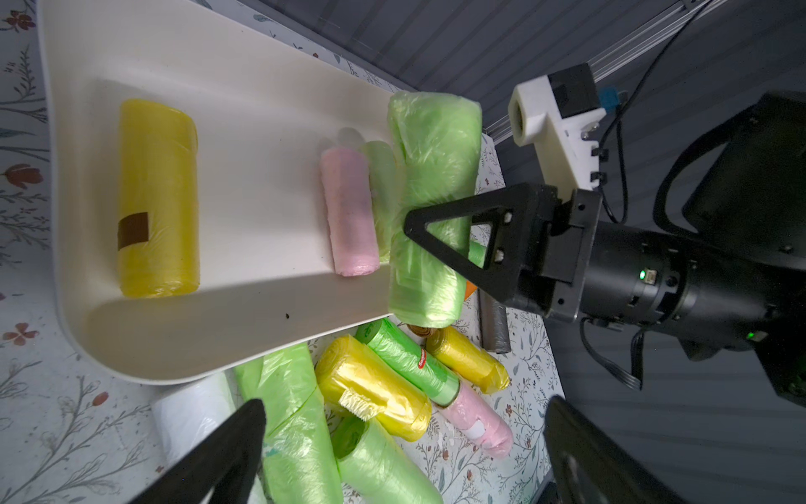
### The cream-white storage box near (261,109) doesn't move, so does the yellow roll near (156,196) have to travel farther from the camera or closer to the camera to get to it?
farther

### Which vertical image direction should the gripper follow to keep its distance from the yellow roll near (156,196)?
down

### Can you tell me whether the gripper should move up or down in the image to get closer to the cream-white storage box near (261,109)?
up

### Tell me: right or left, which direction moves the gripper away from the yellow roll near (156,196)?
right

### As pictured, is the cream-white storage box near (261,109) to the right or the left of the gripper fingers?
left

